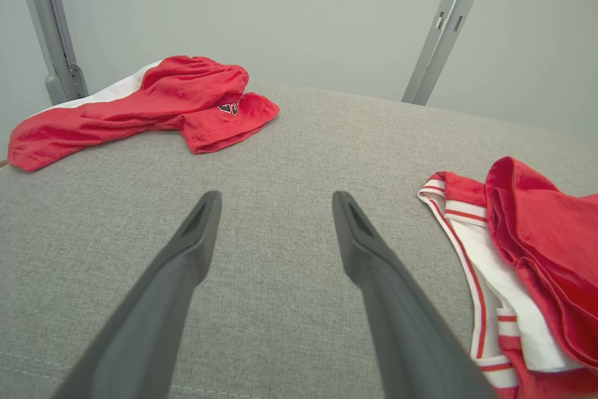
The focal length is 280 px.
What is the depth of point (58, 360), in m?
0.161
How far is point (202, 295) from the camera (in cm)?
18.5
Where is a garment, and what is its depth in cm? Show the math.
Position in the image: (188, 98)
Edges: (23, 122), (263, 97)
Size in pixels = sqrt((263 - 23)^2 + (122 - 97)^2) = 241 px
Physical size: about 27.4 cm
Depth = focal length * physical size / size in pixels = 280 * 27.4 / 241 = 31.8 cm
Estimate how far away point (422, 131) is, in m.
0.381
